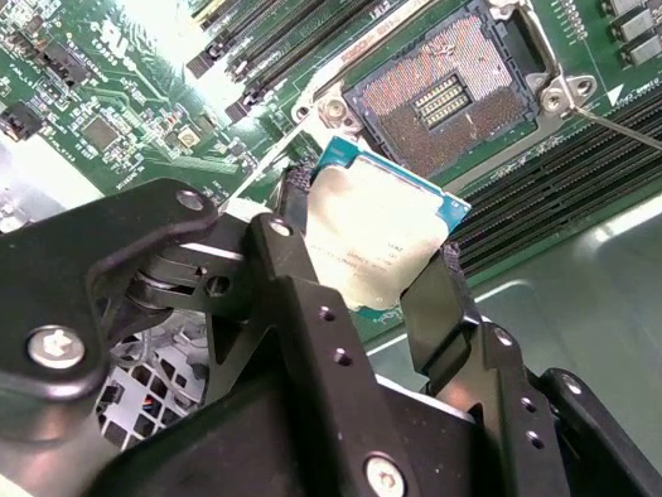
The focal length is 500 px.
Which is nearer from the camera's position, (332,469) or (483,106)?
(332,469)

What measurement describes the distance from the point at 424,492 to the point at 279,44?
16.3cm

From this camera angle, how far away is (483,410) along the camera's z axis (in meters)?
0.095

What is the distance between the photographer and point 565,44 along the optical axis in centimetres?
18.6

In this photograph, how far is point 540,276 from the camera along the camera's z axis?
23.0 cm

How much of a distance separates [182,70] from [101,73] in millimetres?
32

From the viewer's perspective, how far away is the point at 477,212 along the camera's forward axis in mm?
225

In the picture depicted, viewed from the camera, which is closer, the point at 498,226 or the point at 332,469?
the point at 332,469

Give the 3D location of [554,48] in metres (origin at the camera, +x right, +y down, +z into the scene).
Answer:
(0.083, -0.074, 0.187)

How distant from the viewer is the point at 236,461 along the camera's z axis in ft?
0.202

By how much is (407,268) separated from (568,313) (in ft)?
0.308

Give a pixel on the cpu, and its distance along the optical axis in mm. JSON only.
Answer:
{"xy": [385, 217], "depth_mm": 145}

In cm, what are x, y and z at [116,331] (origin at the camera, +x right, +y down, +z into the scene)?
(-4.2, 1.6, 9.6)

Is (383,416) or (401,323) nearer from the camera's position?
(383,416)

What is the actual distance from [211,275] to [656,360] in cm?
15.6

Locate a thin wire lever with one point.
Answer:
(650, 141)

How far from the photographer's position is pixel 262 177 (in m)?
0.219

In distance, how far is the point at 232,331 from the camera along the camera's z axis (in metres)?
0.110

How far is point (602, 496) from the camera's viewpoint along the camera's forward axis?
0.094 m
